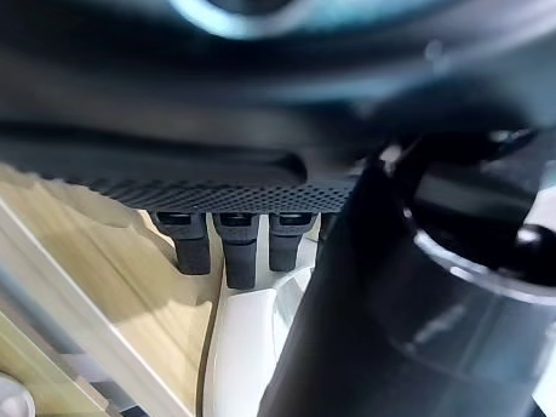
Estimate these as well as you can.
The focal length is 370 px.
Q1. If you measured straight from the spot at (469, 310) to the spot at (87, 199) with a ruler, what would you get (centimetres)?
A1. 12.9 centimetres.

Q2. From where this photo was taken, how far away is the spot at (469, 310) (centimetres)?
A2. 4.9 centimetres.

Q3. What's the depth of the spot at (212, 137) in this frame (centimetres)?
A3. 6.4 centimetres.

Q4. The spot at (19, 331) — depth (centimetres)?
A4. 34.0 centimetres.

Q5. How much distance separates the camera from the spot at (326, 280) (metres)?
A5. 0.065 metres.

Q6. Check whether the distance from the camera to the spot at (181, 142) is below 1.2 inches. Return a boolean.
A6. False

